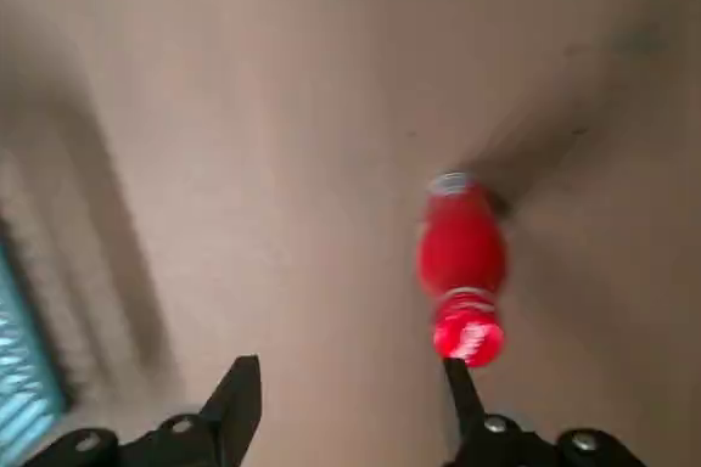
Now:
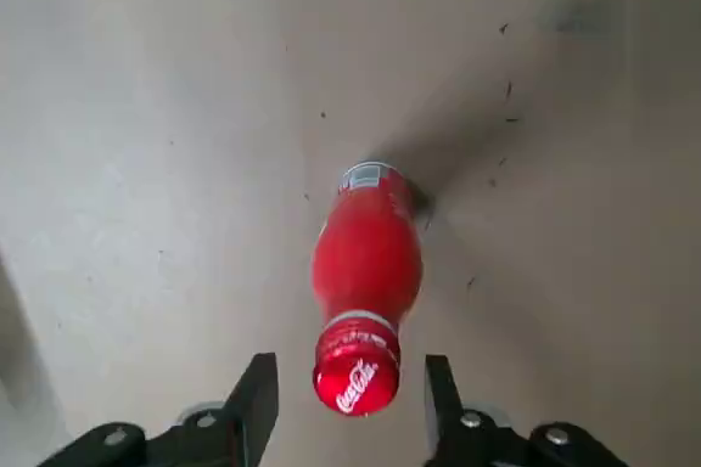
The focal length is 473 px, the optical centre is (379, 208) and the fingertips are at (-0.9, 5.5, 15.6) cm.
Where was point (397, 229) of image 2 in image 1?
[486, 224]
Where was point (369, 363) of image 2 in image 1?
[477, 325]
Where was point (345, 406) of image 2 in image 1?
[462, 358]
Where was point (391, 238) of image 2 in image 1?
[482, 232]
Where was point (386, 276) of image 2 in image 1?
[483, 264]
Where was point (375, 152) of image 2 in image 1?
[459, 164]
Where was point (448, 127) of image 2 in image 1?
[524, 141]
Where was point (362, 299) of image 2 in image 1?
[465, 280]
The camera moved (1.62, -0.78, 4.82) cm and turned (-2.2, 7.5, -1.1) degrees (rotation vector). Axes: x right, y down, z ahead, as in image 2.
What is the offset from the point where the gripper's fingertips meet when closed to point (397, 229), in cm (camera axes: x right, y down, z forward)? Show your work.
Same point in image 1: (486, 224)
Lens distortion: small
With the camera's turn undone = (486, 224) rotated by (2.2, -7.5, 1.1) degrees = (422, 207)
Shift in x = 422 - 397 = 25 px
Pixels from centre = 422 - 379 = 43 px
Depth = (focal length * move right - pixels from centre * move ahead) / shift = (473 * 1.62 - 43 * 4.82) / 25 = (766.26 - 207.26) / 25 = 559 / 25 = 22.4 cm
Right of the camera = (x - centre x) * depth / focal length = (397 - 379) * 22.4 / 473 = 0.9 cm
Down from the camera = (y - centre y) * depth / focal length = (229 - 208) * 22.4 / 473 = 1.0 cm
From the fingertips = (right, down, depth) - fingertips = (0.9, 1.0, 22.4) - (-0.9, 5.5, 15.6) = (1.8, -4.5, 6.8) cm
Would the fingertips close on that exact spot? no
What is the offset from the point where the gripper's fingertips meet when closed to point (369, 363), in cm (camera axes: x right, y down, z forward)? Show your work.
Same point in image 1: (477, 325)
Lens distortion: small
With the camera's turn undone = (477, 325) rotated by (2.2, -7.5, 1.1) degrees = (411, 305)
Shift in y = 305 - 363 = -58 px
Pixels from centre = 305 - 208 = 97 px
Depth = (focal length * move down - pixels from centre * move ahead) / shift = (473 * (-0.78) - 97 * 4.82) / (-58) = (-368.94 - 467.54) / (-58) = -836.48 / (-58) = 14.4 cm
Right of the camera = (x - centre x) * depth / focal length = (369 - 379) * 14.4 / 473 = -0.3 cm
Down from the camera = (y - centre y) * depth / focal length = (363 - 208) * 14.4 / 473 = 4.7 cm
From the fingertips = (right, down, depth) - fingertips = (-0.3, 4.7, 14.4) - (-0.9, 5.5, 15.6) = (0.6, -0.8, -1.2) cm
Would the fingertips close on that exact spot? yes
